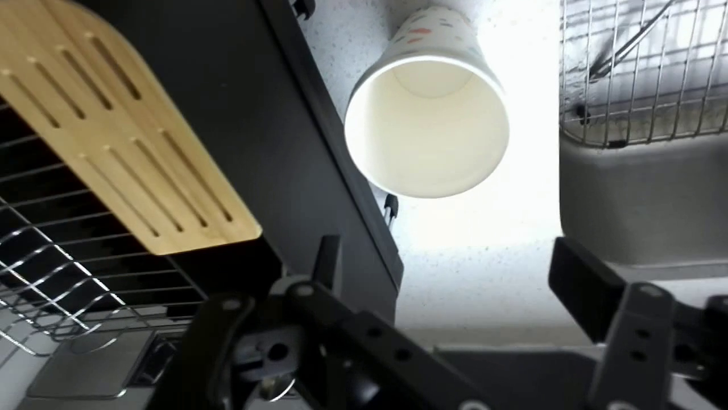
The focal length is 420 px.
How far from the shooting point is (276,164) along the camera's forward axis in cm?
20.5

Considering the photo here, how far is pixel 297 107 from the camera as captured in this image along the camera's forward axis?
9.45 inches

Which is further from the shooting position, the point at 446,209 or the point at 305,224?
the point at 446,209

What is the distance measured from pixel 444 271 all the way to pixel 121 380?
366mm

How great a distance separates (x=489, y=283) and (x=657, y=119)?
291mm

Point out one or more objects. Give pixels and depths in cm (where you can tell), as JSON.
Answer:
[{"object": "sink", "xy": [632, 199], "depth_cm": 48.9}, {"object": "thin metal utensil", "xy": [632, 48], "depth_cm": 46.1}, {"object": "slotted wooden lid", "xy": [124, 132], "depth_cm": 15.3}, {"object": "speckled white paper cup", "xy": [426, 124]}]

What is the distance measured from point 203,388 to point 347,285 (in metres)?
0.182

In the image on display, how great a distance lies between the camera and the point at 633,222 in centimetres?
46.8

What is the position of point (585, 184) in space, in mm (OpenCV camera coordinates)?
(267, -27, 511)

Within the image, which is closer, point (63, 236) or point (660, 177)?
point (63, 236)

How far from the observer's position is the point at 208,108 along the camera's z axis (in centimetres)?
16.3

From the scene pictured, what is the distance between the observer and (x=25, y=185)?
344 mm

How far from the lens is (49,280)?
0.437 metres

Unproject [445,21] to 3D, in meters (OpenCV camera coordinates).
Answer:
(0.045, -0.109, 0.245)

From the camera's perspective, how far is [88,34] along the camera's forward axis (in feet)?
0.427

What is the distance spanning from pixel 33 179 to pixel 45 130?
232 millimetres

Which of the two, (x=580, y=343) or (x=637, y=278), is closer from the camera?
(x=637, y=278)

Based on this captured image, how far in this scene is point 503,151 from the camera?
215mm
